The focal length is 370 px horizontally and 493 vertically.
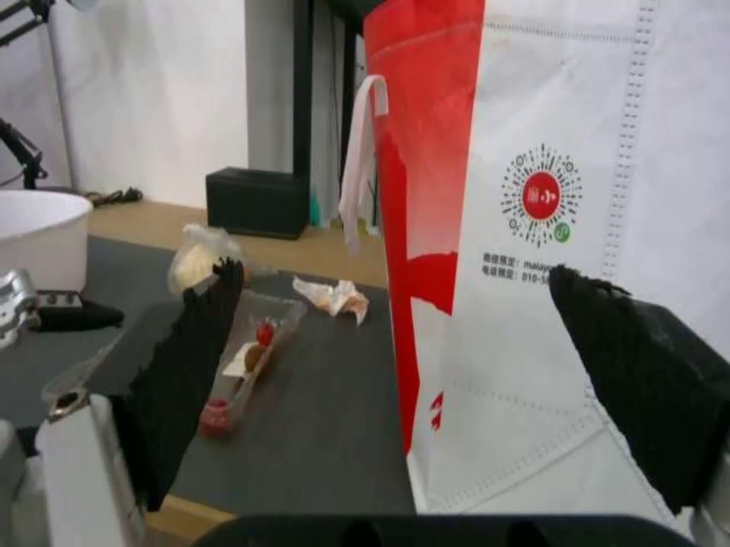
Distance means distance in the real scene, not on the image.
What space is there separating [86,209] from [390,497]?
0.54m

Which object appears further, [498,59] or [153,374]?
[498,59]

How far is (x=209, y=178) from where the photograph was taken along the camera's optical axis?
31.32 inches

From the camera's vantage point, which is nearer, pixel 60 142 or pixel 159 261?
pixel 159 261

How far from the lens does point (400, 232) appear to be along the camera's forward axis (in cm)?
28.9

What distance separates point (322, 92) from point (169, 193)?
561mm

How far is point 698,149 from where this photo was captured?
20.4 cm

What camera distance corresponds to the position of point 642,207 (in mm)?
216

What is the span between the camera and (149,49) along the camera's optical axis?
0.93 meters

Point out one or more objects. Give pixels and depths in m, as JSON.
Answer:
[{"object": "takeout bag", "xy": [579, 229], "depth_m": 0.226}]

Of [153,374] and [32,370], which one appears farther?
[32,370]

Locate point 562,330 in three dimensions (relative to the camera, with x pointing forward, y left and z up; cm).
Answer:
(23.8, -12.5, -2.7)

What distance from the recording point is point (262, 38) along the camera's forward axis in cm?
94.2

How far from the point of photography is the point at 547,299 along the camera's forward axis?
0.24 metres

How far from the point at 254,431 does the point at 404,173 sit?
0.764 feet

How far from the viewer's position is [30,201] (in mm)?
569

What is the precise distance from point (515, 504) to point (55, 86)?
4.175 ft

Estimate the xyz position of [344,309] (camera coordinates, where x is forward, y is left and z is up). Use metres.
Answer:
(0.552, 0.034, -0.041)
